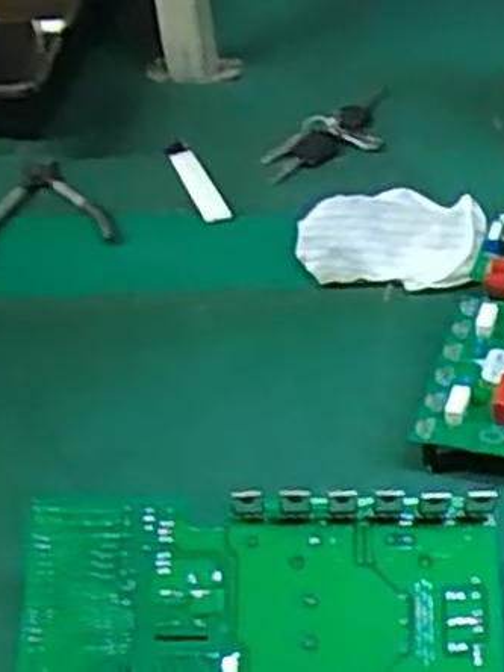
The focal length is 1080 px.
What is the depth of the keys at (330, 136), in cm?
91.9
